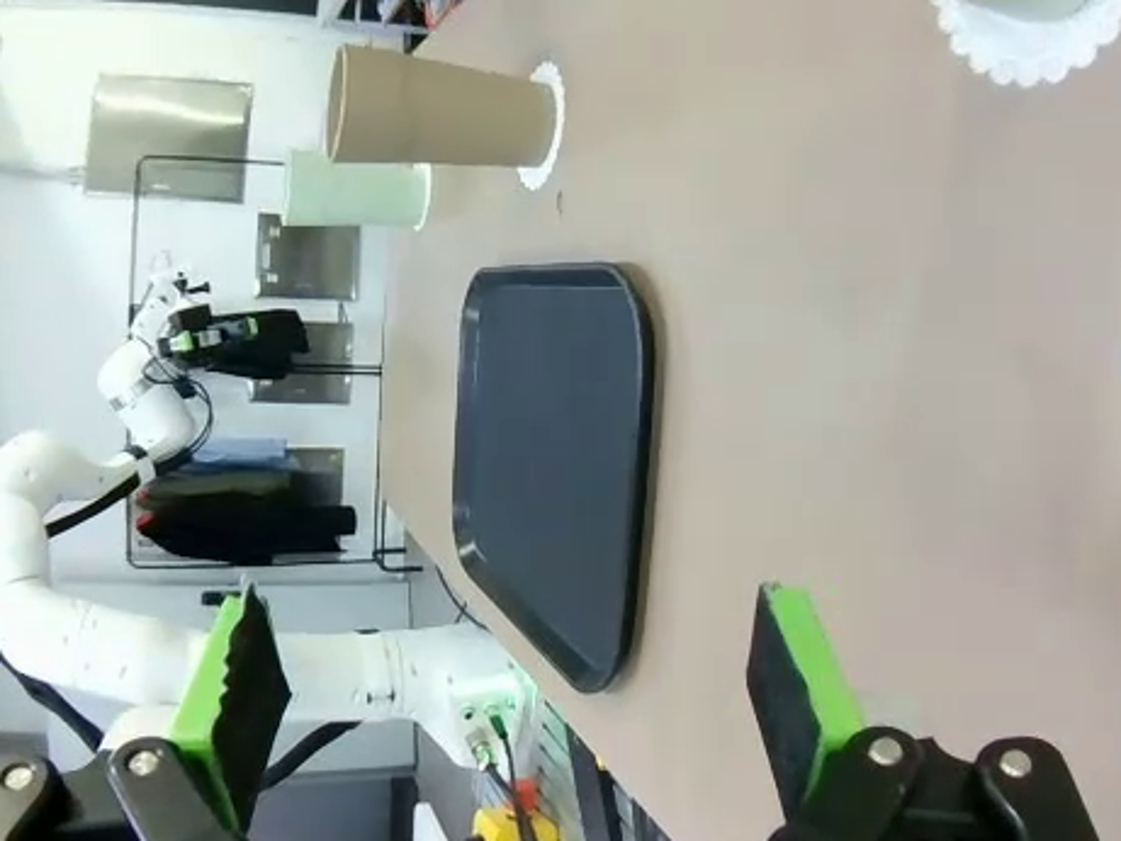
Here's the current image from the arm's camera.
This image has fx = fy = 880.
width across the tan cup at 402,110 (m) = 0.071
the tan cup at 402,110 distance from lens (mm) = 576
